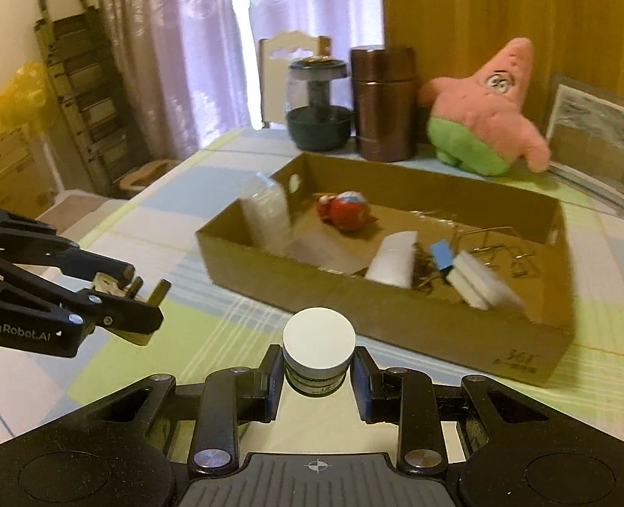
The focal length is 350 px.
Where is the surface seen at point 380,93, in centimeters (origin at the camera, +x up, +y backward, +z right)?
(25.0, -51.6, 10.5)

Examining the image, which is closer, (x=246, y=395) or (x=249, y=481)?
(x=249, y=481)

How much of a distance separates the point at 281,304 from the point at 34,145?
1.883m

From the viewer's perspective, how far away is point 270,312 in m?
0.331

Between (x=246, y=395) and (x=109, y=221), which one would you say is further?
(x=109, y=221)

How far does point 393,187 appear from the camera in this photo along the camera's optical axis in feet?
1.425

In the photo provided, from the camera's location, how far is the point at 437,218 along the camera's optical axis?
0.424m

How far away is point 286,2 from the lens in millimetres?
1278

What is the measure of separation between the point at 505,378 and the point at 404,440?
23.1 centimetres

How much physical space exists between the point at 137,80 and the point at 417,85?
6.207ft

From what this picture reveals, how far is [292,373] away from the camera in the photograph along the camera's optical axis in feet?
0.425

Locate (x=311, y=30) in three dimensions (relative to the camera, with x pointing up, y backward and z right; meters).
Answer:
(0.930, -1.294, -0.007)

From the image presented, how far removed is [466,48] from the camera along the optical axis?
0.499 metres

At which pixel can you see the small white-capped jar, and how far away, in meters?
(318,352), 0.124 meters

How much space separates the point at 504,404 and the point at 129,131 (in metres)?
2.467

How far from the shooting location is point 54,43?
136.5cm

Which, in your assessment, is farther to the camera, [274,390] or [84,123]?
[84,123]

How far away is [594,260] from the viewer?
1.099 feet
